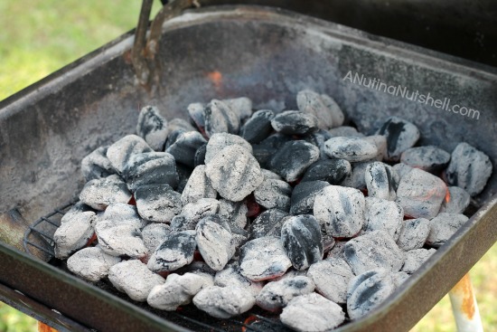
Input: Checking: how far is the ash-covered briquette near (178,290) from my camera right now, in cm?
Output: Looks like 92 cm.
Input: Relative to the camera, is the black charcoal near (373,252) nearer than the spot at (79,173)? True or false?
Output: True.
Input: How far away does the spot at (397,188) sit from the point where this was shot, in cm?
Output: That's 106 cm.
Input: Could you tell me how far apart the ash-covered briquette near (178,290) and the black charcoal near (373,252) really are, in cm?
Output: Around 17 cm.
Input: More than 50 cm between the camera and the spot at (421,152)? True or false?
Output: True.
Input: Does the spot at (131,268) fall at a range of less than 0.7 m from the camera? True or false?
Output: False.
